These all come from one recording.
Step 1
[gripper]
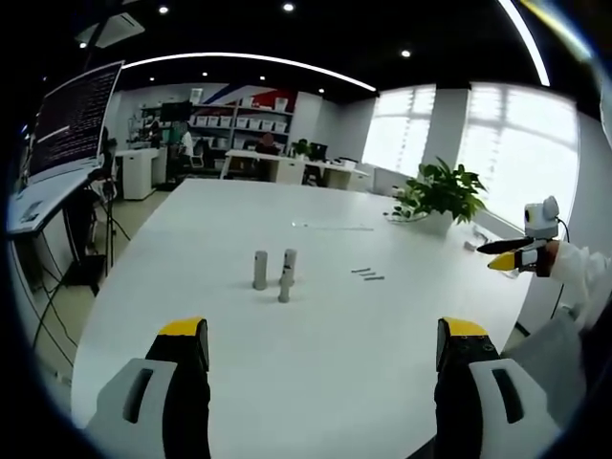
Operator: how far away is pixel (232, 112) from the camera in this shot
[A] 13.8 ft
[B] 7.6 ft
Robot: A
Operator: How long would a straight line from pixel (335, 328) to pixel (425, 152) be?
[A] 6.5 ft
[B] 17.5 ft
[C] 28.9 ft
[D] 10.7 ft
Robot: D
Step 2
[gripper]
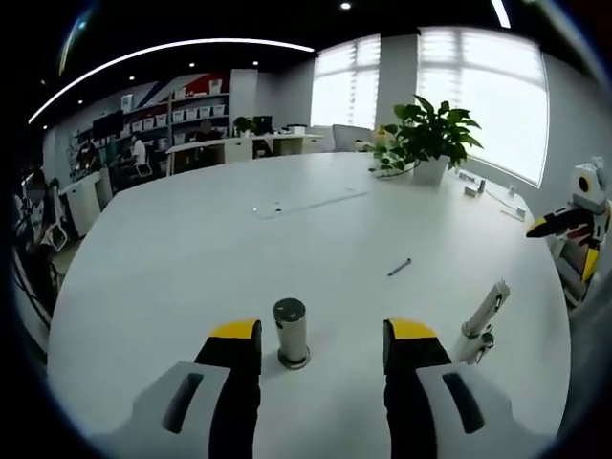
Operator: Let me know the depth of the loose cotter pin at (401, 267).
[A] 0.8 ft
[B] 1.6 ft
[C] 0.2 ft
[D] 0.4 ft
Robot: A
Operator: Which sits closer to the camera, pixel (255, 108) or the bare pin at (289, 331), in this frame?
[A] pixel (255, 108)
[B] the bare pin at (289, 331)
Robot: B
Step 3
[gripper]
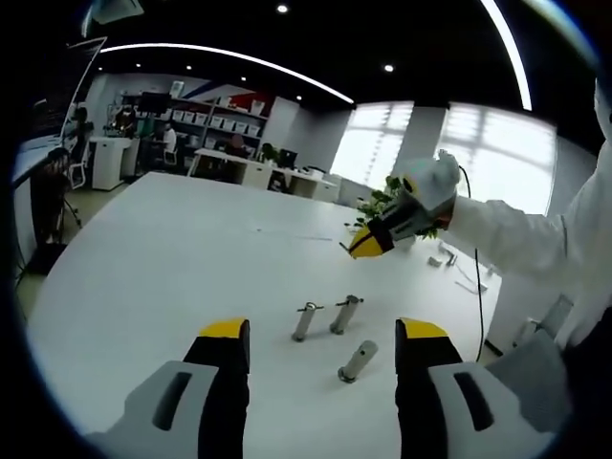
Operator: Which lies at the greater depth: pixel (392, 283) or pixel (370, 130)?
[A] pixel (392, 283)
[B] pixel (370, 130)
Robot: B
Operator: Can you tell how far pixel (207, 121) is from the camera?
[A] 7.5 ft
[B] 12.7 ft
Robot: B
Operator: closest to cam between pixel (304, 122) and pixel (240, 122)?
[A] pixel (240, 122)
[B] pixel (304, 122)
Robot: A
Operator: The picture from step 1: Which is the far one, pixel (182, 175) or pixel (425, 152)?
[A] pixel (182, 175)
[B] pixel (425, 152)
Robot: A
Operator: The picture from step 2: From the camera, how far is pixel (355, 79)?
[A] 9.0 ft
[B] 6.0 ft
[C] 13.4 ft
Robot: A
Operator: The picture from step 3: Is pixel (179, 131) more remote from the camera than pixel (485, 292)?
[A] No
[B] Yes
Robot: B
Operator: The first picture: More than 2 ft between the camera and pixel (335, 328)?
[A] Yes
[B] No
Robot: B
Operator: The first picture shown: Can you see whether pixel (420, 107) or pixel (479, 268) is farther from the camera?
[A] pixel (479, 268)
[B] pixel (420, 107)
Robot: B
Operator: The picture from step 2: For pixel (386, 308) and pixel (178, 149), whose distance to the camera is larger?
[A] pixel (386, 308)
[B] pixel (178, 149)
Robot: B
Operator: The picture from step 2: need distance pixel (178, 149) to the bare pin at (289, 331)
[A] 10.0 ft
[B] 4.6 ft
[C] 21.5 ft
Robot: A
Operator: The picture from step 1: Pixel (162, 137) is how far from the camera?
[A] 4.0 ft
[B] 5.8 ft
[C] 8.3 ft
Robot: C
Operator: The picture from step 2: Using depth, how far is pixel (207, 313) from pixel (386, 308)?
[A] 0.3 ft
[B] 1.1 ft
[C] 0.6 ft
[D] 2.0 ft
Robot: C
